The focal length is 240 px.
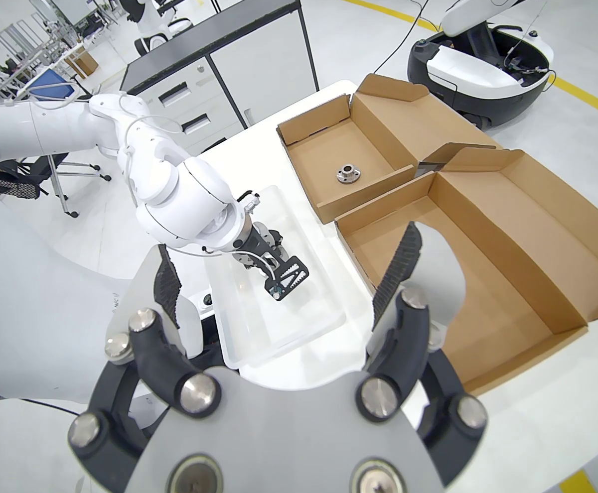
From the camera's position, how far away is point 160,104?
2.882 ft

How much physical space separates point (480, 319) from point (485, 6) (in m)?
1.519

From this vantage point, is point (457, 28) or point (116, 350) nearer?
point (116, 350)

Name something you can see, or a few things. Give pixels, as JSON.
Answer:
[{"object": "clear plastic tray", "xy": [243, 357]}]

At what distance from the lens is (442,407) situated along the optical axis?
0.071 m

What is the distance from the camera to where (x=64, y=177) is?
8.690ft

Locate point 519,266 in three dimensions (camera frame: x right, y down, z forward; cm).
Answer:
(33.8, 3.1, 35.7)

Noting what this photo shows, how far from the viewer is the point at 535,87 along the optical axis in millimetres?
1116

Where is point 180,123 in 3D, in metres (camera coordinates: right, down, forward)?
(-0.505, -0.517, 0.958)

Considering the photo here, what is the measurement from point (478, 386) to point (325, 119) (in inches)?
26.04

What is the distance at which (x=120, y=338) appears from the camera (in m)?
0.078

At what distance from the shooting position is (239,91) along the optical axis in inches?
36.44

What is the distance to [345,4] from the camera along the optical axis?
2.655 m

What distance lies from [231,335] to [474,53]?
1862 mm

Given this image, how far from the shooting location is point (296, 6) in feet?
2.461

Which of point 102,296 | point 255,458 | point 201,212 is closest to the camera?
point 255,458

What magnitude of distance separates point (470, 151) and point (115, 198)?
266.7 cm
